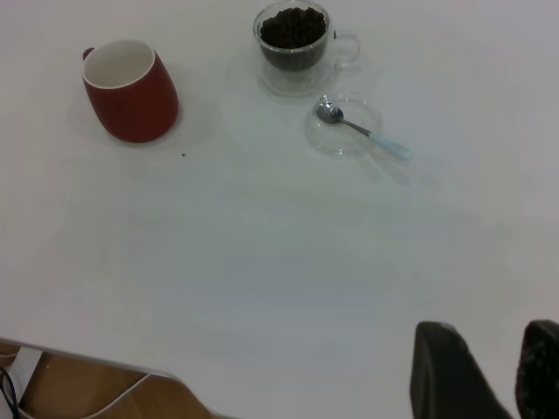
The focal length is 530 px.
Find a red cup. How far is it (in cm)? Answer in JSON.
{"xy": [132, 97], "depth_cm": 55.7}
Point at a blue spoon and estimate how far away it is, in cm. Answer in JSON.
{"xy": [389, 147], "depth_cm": 57.1}
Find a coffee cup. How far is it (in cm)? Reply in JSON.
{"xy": [297, 56], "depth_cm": 57.3}
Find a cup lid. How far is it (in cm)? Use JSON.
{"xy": [335, 141], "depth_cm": 58.4}
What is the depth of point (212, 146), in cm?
59.6
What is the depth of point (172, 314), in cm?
49.3
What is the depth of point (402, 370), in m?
0.448
